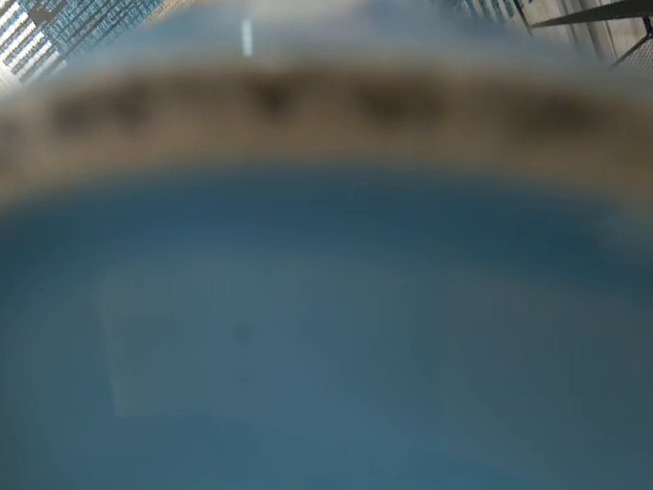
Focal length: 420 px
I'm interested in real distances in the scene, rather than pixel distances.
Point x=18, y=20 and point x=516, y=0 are 0.692 m apart.
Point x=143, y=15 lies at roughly 0.558 m from the camera.
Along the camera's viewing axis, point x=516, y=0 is 0.656 m out.
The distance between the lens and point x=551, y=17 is 0.664 m.
